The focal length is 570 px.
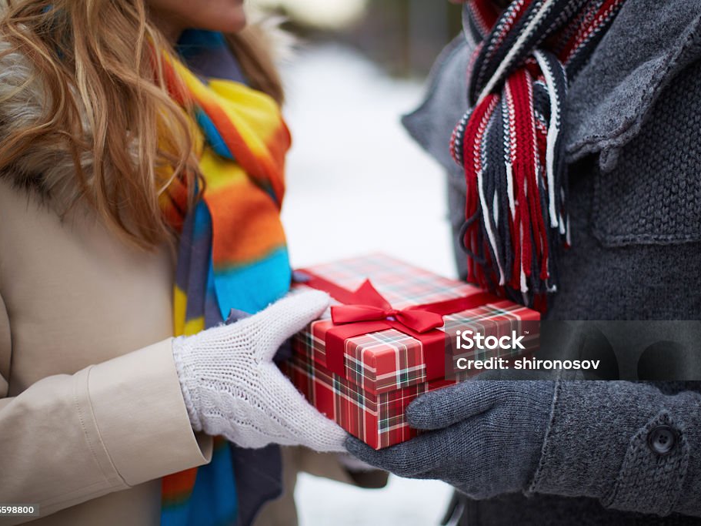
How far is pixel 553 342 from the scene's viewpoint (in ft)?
2.38

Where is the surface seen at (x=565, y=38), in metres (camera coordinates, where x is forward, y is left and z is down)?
(0.77, -0.29, -0.30)

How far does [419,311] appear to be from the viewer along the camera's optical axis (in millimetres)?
686

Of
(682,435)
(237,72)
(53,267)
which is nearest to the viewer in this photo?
(682,435)

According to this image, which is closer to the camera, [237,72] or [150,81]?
[150,81]

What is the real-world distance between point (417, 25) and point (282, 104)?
331 cm

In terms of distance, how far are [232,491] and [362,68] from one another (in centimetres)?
420

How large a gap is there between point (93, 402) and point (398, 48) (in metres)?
4.04

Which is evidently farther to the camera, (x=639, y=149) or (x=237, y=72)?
(x=237, y=72)

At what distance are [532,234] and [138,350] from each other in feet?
1.74

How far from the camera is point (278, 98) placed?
114 cm

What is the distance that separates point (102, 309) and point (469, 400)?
19.0 inches

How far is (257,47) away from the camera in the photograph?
109 cm

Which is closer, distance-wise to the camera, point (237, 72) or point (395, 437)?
point (395, 437)

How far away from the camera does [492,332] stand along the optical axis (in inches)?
27.4

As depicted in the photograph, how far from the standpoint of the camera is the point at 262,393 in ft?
2.31

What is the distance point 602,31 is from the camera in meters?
0.73

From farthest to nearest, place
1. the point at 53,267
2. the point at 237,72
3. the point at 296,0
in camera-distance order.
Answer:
the point at 296,0, the point at 237,72, the point at 53,267

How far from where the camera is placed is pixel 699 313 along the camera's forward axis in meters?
0.69

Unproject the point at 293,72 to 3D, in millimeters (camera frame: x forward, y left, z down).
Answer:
(1359, 134, -451)

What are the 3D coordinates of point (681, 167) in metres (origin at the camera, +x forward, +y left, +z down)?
(0.65, -0.38, -0.11)

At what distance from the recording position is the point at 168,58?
807 millimetres

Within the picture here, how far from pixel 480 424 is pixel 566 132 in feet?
1.24
